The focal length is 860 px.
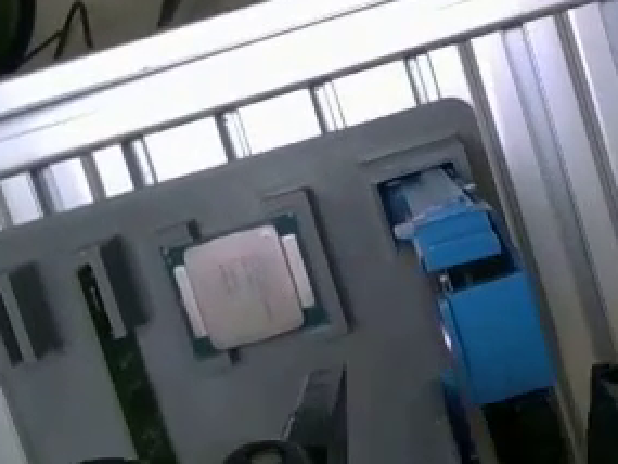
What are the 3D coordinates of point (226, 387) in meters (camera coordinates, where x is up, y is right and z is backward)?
(-0.061, -0.032, -0.358)

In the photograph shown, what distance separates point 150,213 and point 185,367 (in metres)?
0.063

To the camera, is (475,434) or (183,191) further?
(183,191)

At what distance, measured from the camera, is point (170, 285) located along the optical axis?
0.349 meters

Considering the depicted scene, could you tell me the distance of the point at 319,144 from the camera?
34.0cm

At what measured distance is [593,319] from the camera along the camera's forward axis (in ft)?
1.137

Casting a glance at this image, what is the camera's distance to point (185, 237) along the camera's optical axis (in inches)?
13.48

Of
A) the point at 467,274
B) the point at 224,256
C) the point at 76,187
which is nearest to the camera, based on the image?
the point at 467,274

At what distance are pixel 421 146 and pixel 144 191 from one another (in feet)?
0.366

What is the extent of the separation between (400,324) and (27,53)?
100.9cm

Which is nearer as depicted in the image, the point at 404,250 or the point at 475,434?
the point at 475,434

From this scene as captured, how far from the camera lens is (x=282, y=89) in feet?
1.136

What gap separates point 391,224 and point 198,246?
7.5 centimetres

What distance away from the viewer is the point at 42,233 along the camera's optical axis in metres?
0.356

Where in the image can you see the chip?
[246, 282]

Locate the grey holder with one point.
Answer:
[358,170]

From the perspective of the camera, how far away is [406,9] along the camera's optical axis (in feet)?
1.100

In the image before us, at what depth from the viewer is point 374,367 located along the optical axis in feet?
1.154

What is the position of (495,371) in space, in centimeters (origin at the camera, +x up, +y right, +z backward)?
(-3.0, 4.1, -18.9)
